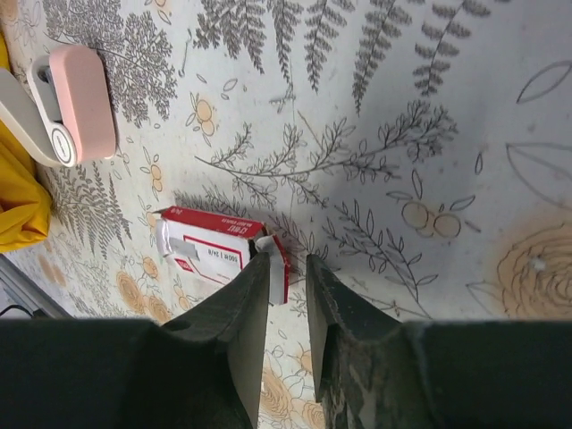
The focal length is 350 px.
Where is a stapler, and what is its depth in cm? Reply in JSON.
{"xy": [66, 79], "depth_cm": 18.3}
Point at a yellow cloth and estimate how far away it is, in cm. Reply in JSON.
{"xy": [24, 201], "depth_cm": 30.0}
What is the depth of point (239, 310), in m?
0.085
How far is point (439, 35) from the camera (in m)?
0.095
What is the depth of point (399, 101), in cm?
10.7
